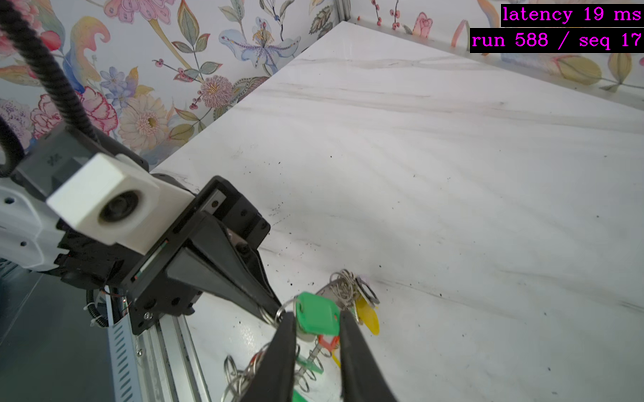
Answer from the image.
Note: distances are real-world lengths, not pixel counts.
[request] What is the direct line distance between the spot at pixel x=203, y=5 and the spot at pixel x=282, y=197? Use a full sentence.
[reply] The spot at pixel x=203, y=5 and the spot at pixel x=282, y=197 are 0.467 m apart.
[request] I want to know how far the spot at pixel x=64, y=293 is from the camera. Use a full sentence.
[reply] The depth of the spot at pixel x=64, y=293 is 0.474 m.
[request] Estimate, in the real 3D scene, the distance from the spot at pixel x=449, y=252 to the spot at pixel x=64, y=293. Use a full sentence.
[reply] The distance of the spot at pixel x=449, y=252 from the spot at pixel x=64, y=293 is about 0.721 m.
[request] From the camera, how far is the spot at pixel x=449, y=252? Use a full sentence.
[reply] The distance from the camera to the spot at pixel x=449, y=252 is 0.331 m.
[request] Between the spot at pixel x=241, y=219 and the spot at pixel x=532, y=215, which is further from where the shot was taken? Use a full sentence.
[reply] Of the spot at pixel x=532, y=215 and the spot at pixel x=241, y=219, the more remote from the camera is the spot at pixel x=532, y=215.
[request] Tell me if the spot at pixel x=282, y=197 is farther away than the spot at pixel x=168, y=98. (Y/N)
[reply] N
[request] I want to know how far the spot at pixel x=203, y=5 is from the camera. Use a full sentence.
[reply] Seen from the camera, the spot at pixel x=203, y=5 lies at a depth of 0.522 m.
